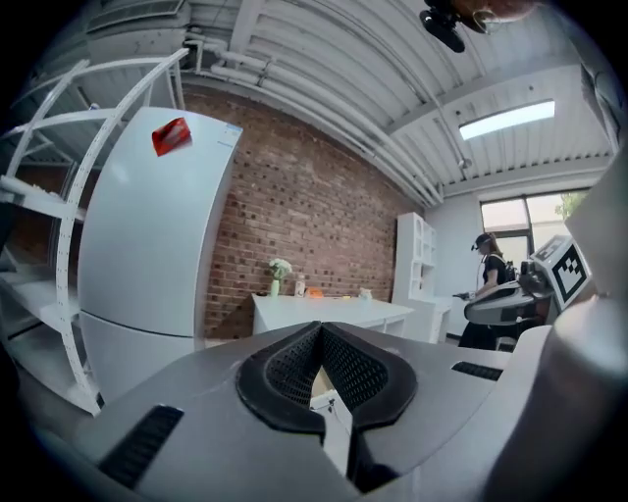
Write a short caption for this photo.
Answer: A wide-angle view from a gripper shows a bright room with a brick wall and a person working off to the right.
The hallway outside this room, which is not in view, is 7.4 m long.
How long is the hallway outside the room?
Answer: 7.4 m
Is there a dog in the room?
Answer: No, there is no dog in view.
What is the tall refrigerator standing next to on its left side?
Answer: It is next to a white open shelving rack.
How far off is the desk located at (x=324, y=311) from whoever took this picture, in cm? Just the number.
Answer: 88.6
